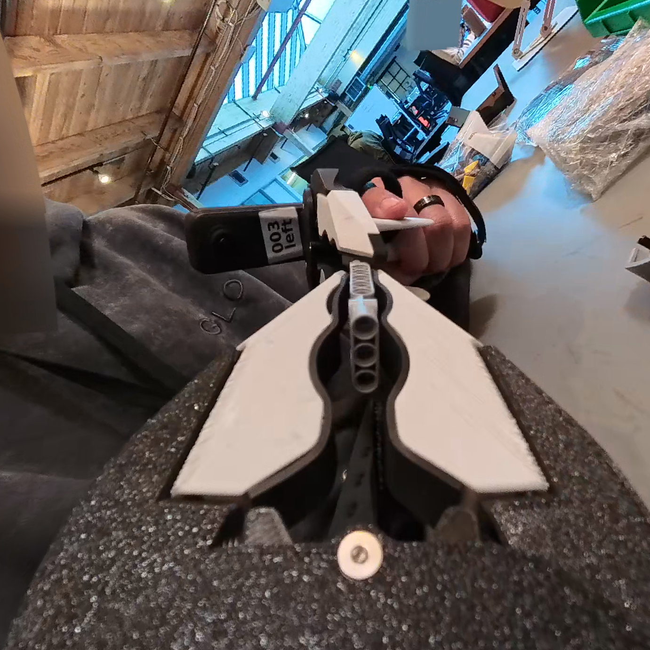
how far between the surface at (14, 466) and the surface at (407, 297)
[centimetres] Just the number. 30.4
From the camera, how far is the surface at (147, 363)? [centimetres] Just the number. 33.3
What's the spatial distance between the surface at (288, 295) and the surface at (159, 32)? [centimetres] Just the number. 528.8
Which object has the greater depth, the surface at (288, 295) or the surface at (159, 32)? surface at (159, 32)
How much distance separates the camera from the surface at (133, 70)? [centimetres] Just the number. 431.0
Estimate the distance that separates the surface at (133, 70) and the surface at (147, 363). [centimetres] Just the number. 522.9
